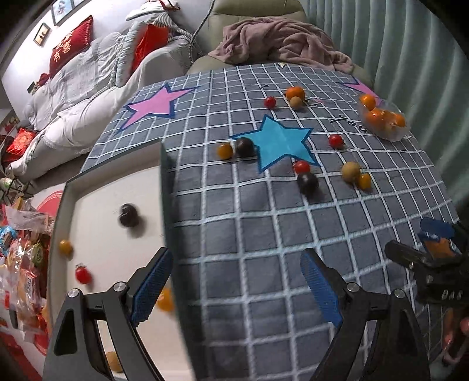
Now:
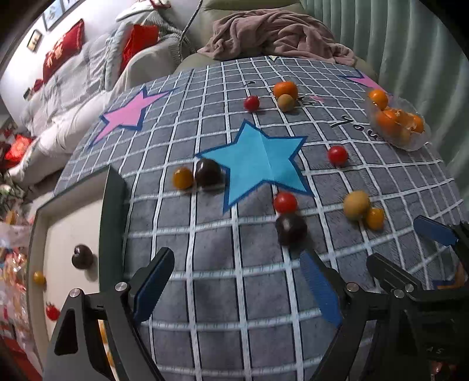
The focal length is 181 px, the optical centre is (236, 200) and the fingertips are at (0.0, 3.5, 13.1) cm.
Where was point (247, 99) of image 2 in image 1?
[267, 99]
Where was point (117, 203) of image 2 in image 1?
[166, 169]
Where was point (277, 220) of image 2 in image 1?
[297, 177]
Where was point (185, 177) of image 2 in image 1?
[228, 149]
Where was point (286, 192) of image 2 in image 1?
[302, 161]
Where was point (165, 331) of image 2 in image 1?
[217, 262]
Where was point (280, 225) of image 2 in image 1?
[301, 179]
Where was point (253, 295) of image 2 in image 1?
[285, 228]
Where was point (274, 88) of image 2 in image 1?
[286, 91]
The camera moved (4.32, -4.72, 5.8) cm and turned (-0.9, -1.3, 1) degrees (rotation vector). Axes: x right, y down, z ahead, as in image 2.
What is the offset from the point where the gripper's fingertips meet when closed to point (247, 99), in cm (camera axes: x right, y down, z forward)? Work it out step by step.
Match in image 1: (267, 99)
Lens distortion: too large to triangulate
Estimated depth ≈ 22.8 cm
Right of the camera ≈ 1.6 cm
Down from the camera ≈ -14.4 cm
From the fingertips = (right, down, depth) − fingertips = (1.6, -14.4, 22.8) − (0.0, 3.5, 13.1) = (1.6, -17.9, 9.7) cm
Is that point where the fingertips would close? no
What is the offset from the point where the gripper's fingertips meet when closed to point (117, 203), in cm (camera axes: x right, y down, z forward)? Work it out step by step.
Match in image 1: (166, 169)
Lens distortion: too large to triangulate
Estimated depth ≈ 17.0 cm
Right of the camera ≈ -13.2 cm
Down from the camera ≈ 0.4 cm
From the fingertips = (right, down, depth) − fingertips = (-13.2, 0.4, 17.0) − (0.0, 3.5, 13.1) = (-13.2, -3.1, 3.9) cm
Is that point where the fingertips would close? no
